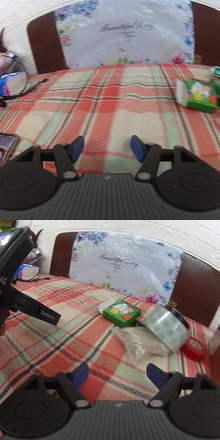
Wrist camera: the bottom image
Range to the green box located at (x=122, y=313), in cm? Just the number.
26.2
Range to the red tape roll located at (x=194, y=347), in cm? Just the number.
23.4
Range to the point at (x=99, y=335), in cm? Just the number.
23.2
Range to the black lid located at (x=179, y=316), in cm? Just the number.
19.0
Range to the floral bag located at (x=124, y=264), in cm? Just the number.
44.1
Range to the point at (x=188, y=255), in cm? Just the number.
33.3
